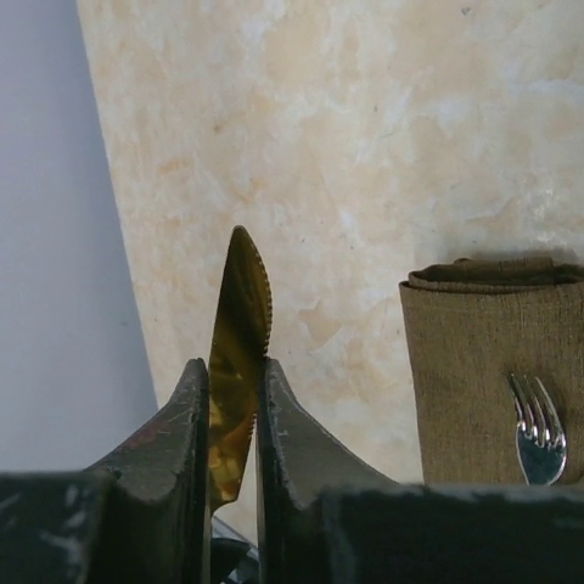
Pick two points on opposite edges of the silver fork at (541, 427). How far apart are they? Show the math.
Actual size ≈ 1.9 cm
Edges: (516, 431), (561, 425)
Size in pixels = √((561 − 516)² + (431 − 425)²) = 45 px
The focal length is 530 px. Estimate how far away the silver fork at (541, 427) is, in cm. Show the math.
Depth = focal length × actual size / size in pixels = 530 × 1.9 / 45 = 22.4 cm
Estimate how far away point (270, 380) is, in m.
0.120
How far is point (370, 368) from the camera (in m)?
0.329
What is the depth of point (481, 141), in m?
0.237
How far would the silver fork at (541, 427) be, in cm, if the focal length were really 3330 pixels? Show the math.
Depth = focal length × actual size / size in pixels = 3330 × 1.9 / 45 = 140.6 cm
